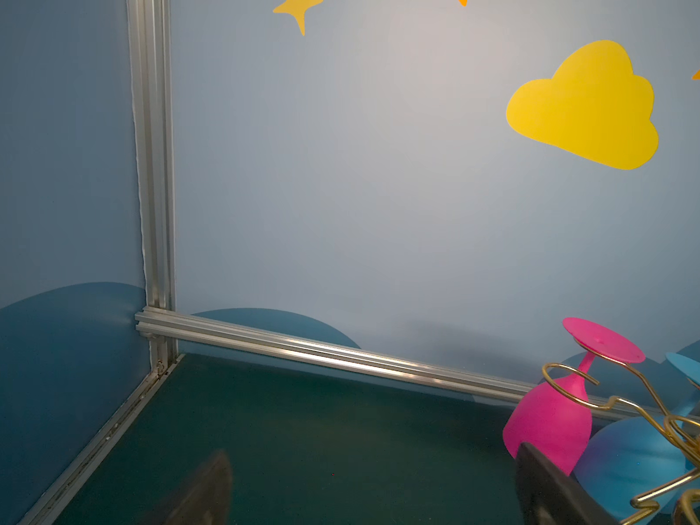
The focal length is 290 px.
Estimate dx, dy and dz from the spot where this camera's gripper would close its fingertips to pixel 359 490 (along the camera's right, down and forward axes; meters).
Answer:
(0.008, 0.239, 0.300)

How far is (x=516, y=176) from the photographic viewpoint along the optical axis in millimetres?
462

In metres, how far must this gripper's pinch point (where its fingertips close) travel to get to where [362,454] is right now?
0.41

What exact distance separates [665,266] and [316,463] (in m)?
0.69

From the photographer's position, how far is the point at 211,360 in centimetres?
54.4

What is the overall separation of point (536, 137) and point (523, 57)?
0.328 ft

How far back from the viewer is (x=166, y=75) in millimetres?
432

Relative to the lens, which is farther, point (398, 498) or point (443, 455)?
point (443, 455)

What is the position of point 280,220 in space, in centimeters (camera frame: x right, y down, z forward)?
(-11.1, -6.0, 49.3)

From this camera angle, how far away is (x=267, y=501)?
0.35 metres

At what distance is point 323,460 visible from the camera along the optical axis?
1.369 ft

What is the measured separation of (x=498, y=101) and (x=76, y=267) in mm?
597

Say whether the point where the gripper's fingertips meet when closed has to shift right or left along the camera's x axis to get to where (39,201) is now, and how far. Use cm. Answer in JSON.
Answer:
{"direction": "left", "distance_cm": 32.7}

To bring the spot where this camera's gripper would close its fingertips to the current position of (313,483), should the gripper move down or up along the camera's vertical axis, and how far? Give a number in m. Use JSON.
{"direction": "down", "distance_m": 0.224}

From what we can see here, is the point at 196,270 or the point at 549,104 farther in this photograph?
the point at 196,270

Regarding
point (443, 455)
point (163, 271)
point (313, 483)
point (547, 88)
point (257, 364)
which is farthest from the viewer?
point (257, 364)

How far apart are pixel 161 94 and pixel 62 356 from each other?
0.34 metres

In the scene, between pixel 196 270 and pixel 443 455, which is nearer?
pixel 443 455

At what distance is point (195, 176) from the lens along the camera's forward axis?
18.69 inches

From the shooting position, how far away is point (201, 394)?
0.48m

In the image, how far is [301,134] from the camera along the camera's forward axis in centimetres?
44.9

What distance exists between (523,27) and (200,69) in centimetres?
42.6

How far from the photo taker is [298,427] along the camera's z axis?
0.46m

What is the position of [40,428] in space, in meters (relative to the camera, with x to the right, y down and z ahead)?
(-0.356, 0.179, 0.349)

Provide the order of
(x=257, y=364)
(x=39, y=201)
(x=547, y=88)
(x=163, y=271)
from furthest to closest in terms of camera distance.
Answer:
(x=257, y=364) > (x=163, y=271) > (x=547, y=88) > (x=39, y=201)

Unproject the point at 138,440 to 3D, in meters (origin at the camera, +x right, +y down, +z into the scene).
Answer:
(-0.282, 0.223, 0.396)

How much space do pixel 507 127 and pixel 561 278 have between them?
0.28 m
